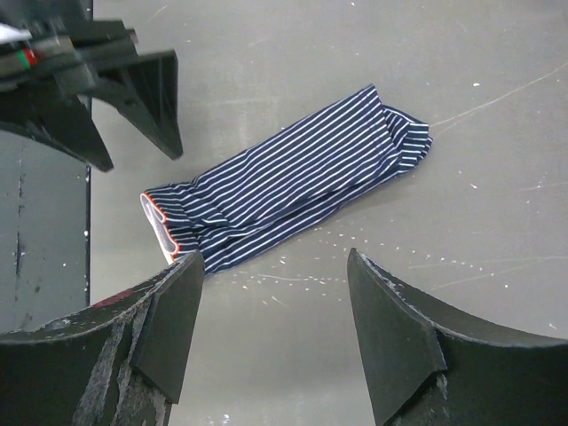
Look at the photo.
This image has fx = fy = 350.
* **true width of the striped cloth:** 9.4cm
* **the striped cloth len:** 25.9cm
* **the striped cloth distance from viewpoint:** 31.9cm
